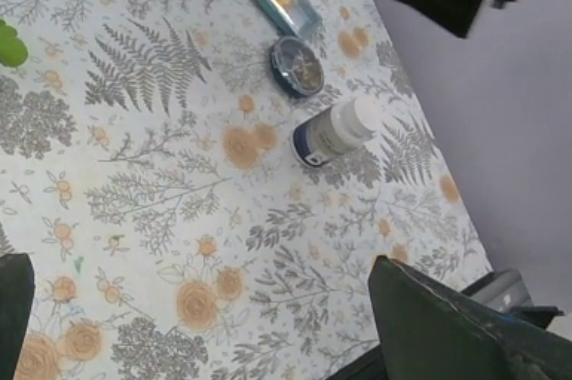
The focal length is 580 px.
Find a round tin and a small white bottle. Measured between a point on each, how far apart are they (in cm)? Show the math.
Round tin: at (296, 67), depth ≈ 65.4 cm
Small white bottle: at (348, 123), depth ≈ 55.9 cm
Offset in the image plane ≈ 8.3 cm
Depth offset = 65.4 − 55.9 = 9.5 cm
Distance = √(offset in the image plane² + depth offset²) = √(8.3² + 9.5²) = 12.6 cm
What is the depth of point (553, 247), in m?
0.77
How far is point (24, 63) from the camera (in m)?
0.46
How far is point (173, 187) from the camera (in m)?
0.51
